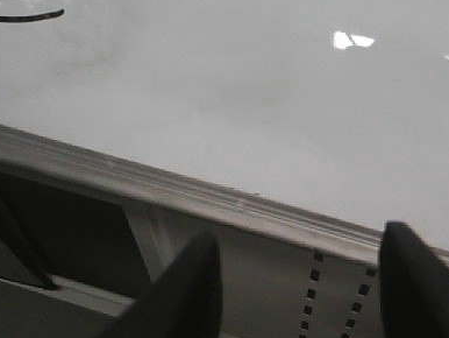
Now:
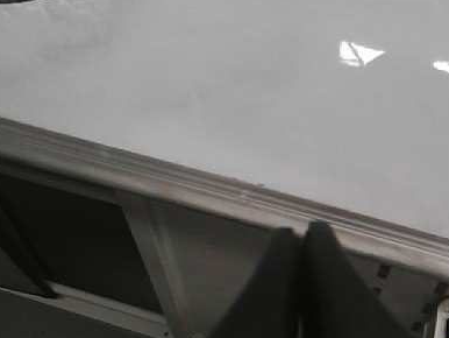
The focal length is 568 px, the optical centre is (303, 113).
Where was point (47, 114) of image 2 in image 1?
[55, 126]
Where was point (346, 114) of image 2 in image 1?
[336, 130]
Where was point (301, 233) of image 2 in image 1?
[294, 239]
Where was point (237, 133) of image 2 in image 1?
[235, 146]
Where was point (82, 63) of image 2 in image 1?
[88, 78]
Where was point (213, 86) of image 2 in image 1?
[212, 102]
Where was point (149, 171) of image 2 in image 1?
[151, 180]
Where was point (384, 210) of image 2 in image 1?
[371, 219]
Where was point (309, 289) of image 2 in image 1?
on the gripper
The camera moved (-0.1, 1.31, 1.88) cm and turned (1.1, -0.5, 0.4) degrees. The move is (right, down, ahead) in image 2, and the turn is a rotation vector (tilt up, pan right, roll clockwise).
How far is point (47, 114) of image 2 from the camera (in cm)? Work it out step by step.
In image 1: (55, 126)
Lens distortion: small
Without the rotation = (55, 126) rotated by (-1.1, 0.5, -0.4) degrees = (61, 139)
Disparity in y = 139 - 114 = 25 px
Pixels from centre = 139 - 113 = 26 px
Depth = (focal length * move down - pixels from centre * move ahead) / disparity = (568 * 1.31 - 26 * 1.88) / 25 = (744.08 - 48.88) / 25 = 695.2 / 25 = 27.8 cm
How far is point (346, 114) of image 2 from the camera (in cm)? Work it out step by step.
In image 1: (336, 130)
Lens distortion: small
Without the rotation = (336, 130) rotated by (-1.1, 0.5, -0.4) degrees = (341, 141)
Disparity in y = 141 - 114 = 27 px
Pixels from centre = 141 - 113 = 28 px
Depth = (focal length * move down - pixels from centre * move ahead) / disparity = (568 * 1.31 - 28 * 1.88) / 27 = (744.08 - 52.64) / 27 = 691.44 / 27 = 25.6 cm
